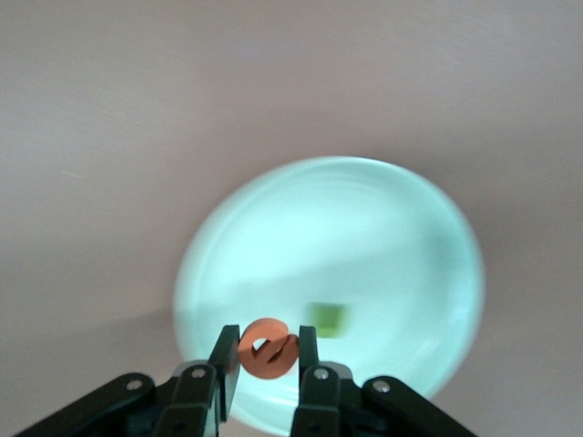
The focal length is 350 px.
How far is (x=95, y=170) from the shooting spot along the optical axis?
219 millimetres

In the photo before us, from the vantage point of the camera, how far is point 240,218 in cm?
22.2

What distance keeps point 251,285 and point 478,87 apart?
20.5 cm

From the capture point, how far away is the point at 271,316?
9.76 inches

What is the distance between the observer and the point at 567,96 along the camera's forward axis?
247 mm

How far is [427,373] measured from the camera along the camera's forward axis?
26.0 cm

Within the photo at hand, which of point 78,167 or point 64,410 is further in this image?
point 78,167

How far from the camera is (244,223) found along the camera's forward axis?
0.227 meters

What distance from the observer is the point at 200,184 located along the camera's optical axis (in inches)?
9.00

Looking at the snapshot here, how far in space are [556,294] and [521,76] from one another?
0.172 m

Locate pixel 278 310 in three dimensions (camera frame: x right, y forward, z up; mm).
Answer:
(-11, 248, -64)

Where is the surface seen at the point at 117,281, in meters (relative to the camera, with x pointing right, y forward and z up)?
(-0.118, 0.235, -0.041)

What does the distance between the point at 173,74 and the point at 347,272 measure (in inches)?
6.76

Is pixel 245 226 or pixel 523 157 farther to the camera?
pixel 523 157

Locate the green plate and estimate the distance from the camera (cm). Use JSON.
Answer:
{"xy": [363, 236], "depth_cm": 24.4}

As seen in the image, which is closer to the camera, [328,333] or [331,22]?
[331,22]

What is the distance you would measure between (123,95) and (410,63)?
0.599 feet

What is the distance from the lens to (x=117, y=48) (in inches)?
8.14
